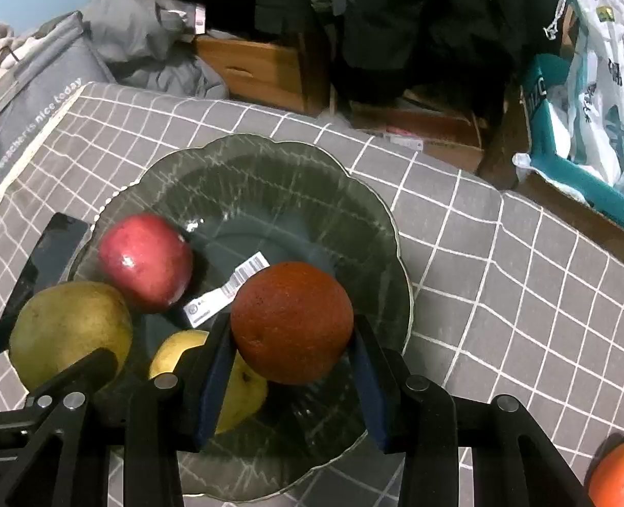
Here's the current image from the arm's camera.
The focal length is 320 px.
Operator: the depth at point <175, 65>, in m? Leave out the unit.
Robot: 0.642
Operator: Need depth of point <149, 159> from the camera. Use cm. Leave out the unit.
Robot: 28.8
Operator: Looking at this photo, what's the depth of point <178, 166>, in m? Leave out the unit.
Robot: 0.232
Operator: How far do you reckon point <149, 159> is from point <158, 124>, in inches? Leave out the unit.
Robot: 1.7
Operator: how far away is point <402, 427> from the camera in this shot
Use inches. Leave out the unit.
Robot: 2.5
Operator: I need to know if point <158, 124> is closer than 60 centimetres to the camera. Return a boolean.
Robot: True
